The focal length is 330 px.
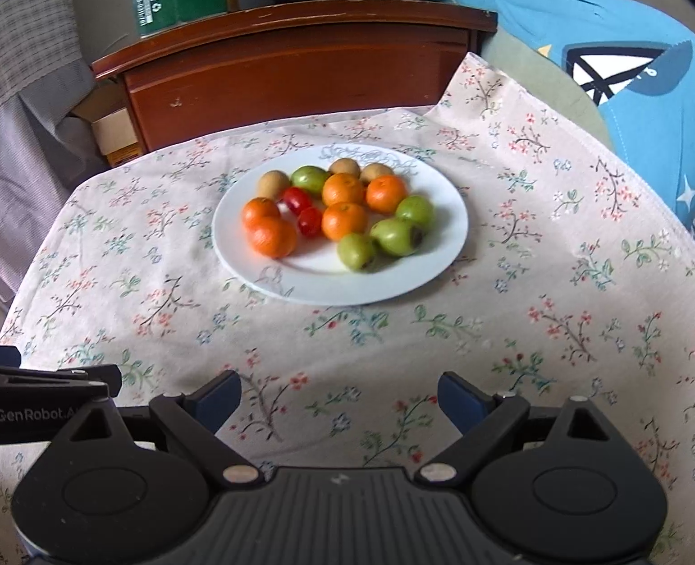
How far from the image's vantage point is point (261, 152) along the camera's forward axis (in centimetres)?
34.7

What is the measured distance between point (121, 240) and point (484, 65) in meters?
0.42

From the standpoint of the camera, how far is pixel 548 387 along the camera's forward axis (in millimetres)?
165

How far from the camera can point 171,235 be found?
267 millimetres

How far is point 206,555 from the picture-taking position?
33mm

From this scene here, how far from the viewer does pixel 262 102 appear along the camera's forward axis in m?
0.36

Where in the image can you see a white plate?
(406, 273)

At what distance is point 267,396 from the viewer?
6.81 inches

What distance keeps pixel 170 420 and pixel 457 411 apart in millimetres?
94

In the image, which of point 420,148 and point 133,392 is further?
point 420,148

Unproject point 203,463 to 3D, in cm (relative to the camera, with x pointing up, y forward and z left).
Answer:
(-3.7, 5.7, 2.9)

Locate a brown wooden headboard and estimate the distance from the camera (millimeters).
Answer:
(298, 79), 343 millimeters

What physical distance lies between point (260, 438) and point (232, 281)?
11.5cm

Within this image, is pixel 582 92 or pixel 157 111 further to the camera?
pixel 157 111

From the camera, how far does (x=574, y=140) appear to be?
22.3cm

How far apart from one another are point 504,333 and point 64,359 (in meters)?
0.32

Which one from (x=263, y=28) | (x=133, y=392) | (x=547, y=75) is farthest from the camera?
(x=263, y=28)

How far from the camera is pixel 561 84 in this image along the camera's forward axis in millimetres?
223

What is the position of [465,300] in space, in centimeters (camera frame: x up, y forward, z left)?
(-1.1, 21.1, -7.7)
